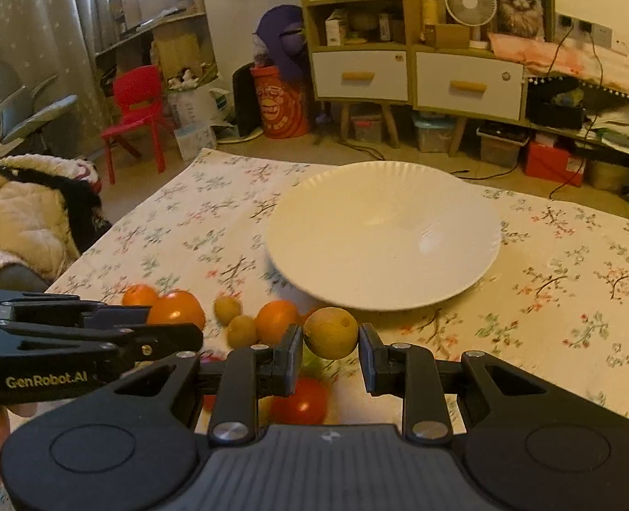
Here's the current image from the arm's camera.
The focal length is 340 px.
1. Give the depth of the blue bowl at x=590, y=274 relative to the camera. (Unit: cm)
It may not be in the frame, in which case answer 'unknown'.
unknown
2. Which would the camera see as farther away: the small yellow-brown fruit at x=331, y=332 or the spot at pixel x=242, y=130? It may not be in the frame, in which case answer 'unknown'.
the spot at pixel x=242, y=130
